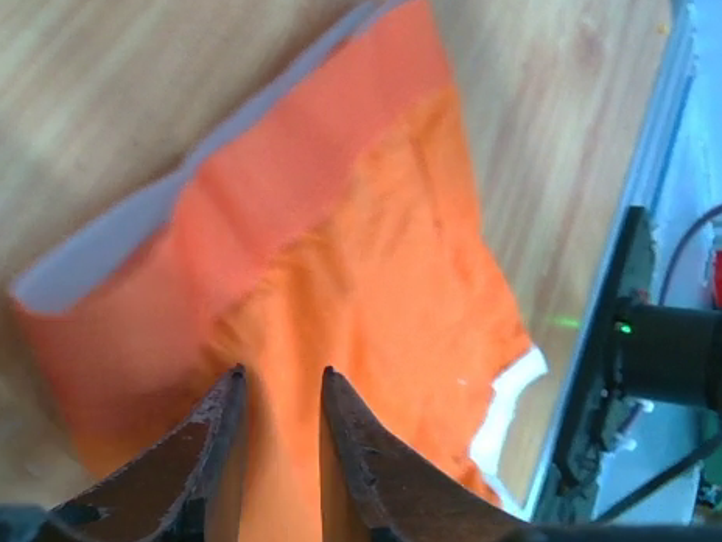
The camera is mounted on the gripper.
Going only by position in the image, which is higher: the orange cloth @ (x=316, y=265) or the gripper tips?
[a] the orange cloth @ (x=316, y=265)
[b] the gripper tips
[a] the orange cloth @ (x=316, y=265)

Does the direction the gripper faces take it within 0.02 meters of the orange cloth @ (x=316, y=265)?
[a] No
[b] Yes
[b] Yes

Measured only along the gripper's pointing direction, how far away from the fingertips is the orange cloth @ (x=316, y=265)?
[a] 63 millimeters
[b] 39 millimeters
[b] 39 millimeters

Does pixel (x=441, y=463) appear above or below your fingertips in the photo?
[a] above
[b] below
[b] below

